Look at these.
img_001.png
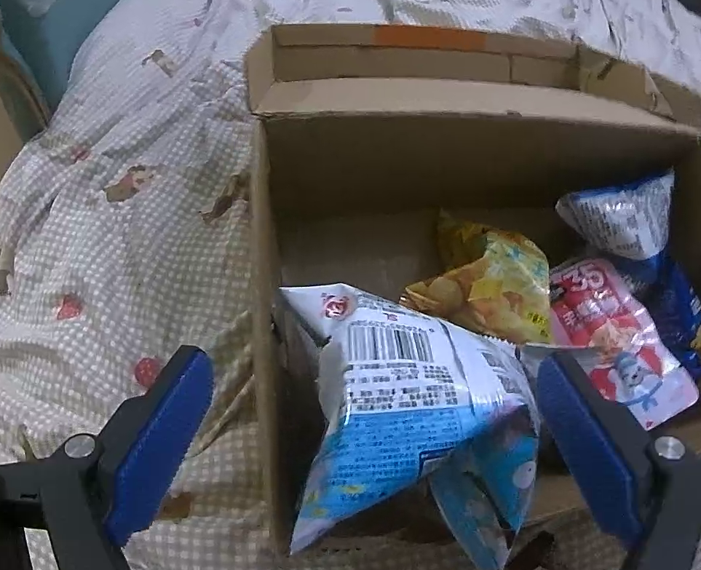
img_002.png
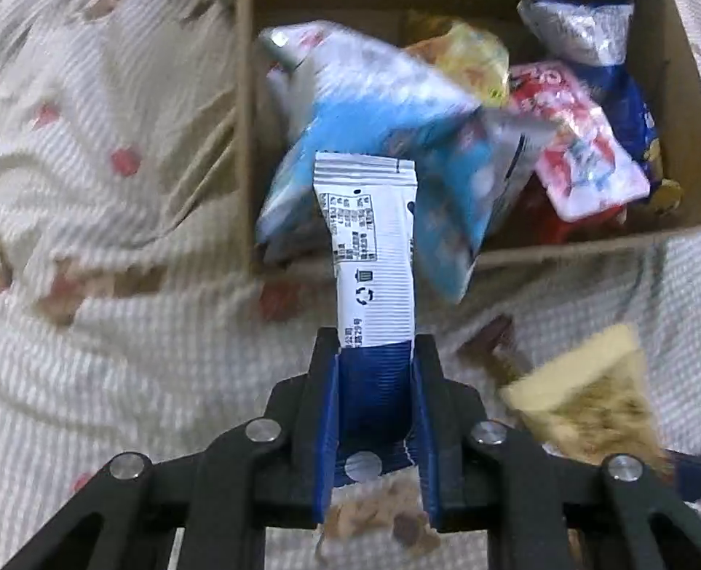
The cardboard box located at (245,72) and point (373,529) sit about 0.22 m from each other.
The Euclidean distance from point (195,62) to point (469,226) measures 0.24 m.
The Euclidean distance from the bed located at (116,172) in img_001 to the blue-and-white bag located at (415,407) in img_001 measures 0.35 m.
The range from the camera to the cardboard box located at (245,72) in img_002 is 0.16 m.
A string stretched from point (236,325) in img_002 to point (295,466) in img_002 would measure 0.16 m.
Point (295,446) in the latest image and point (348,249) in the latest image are 0.05 m apart.
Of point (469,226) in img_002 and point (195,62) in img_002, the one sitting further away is point (195,62) in img_002.
